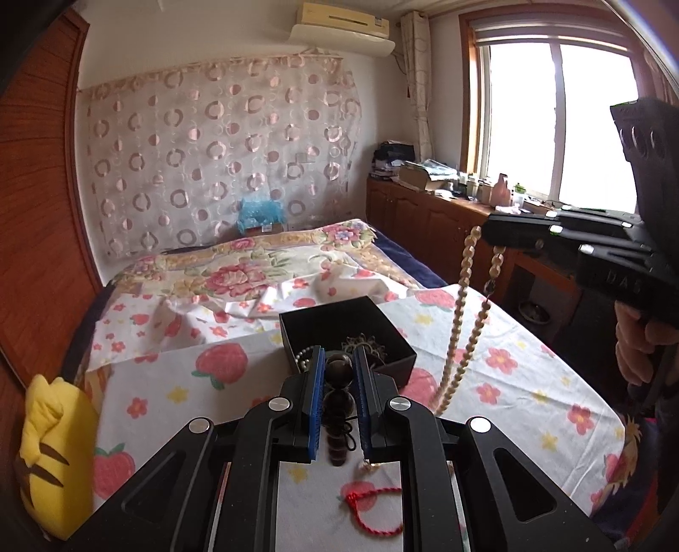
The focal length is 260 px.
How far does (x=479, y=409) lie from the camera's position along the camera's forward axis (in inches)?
10.31

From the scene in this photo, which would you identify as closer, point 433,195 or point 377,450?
point 377,450

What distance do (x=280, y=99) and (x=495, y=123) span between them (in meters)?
1.666

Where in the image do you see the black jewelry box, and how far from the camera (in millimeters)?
(339,329), 362 millimeters

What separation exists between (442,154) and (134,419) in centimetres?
235.4

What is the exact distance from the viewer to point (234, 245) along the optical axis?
1314mm

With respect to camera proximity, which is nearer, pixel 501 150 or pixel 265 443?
pixel 265 443

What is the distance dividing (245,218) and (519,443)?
2101mm

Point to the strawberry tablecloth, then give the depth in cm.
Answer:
[178,382], 28.4 cm

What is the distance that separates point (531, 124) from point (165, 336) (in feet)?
7.542

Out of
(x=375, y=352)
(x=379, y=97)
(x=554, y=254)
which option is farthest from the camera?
(x=379, y=97)

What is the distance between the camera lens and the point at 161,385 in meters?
0.274

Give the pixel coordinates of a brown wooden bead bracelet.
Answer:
(338, 397)

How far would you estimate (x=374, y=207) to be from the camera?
7.373 ft

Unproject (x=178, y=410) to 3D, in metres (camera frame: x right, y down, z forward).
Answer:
(-0.195, 0.147, 0.248)

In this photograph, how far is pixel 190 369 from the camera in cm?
30.6

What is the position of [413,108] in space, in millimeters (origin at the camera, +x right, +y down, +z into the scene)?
(629, -1514, 1755)

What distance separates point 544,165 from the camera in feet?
3.964

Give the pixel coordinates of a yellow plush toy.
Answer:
[51,458]

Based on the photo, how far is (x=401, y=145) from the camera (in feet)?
6.438

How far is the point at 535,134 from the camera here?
1174mm

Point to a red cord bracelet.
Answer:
(377,507)

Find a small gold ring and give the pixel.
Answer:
(366, 466)
